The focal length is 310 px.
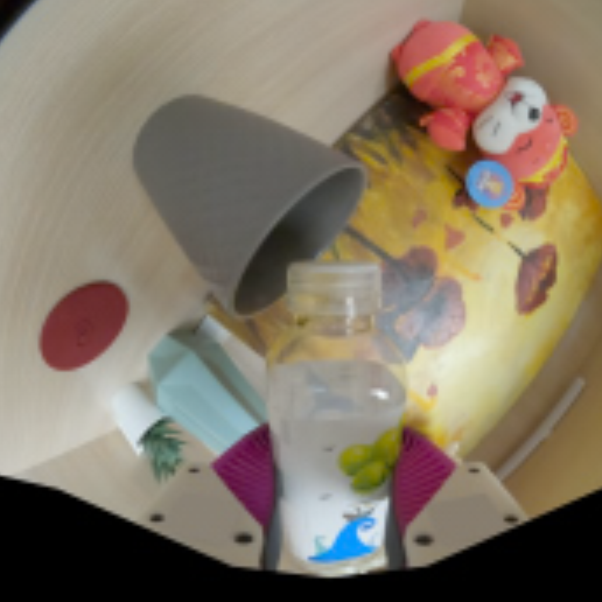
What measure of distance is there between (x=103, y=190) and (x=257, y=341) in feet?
0.765

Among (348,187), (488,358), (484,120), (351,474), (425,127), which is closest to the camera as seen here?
(351,474)

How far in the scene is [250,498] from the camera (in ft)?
0.280

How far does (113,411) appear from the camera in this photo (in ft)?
1.023

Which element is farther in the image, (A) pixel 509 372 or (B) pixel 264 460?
(A) pixel 509 372

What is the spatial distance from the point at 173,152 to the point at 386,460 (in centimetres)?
15.2

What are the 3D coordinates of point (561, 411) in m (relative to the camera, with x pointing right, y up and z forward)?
(0.389, -0.171, 0.310)

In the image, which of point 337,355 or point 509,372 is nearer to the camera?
point 337,355

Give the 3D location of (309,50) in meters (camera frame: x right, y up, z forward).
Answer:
(0.001, 0.179, 0.163)

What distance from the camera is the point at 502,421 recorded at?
1.206 ft

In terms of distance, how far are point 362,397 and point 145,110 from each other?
16.5 centimetres

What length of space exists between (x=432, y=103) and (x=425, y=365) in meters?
0.294

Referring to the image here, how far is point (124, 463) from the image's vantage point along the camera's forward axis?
316 mm

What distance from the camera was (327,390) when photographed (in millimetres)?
100

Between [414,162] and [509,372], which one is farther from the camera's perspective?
[509,372]

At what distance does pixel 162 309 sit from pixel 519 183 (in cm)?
39.7

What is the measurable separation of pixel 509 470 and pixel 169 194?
52.9 centimetres

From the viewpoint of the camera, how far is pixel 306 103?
0.715ft

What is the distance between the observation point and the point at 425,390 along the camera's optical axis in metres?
0.334

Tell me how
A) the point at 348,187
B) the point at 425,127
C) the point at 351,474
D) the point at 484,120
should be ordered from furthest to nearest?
the point at 425,127
the point at 484,120
the point at 348,187
the point at 351,474

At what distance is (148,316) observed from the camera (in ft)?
0.876

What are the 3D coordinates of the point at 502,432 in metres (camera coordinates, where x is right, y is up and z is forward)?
(0.307, -0.207, 0.367)

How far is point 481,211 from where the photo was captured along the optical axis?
30.2 centimetres
